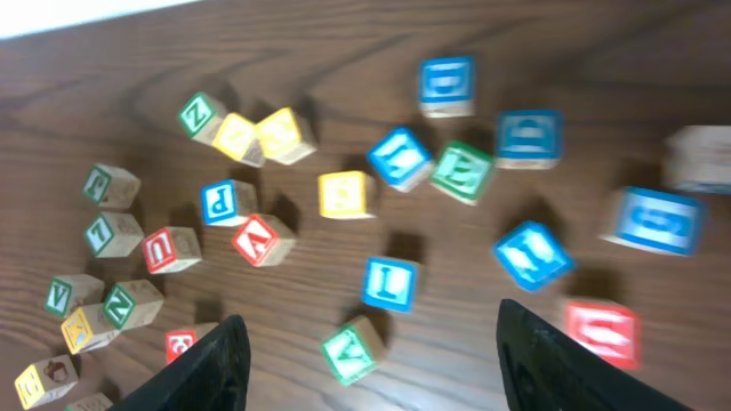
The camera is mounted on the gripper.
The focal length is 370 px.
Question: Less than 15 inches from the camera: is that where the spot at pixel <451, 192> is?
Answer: yes

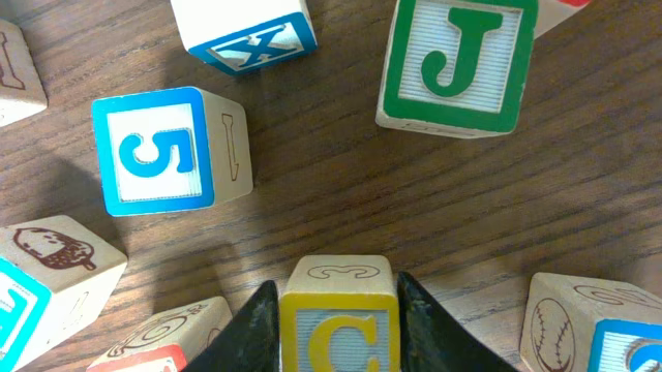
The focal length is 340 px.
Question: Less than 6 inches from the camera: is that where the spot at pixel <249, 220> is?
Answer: yes

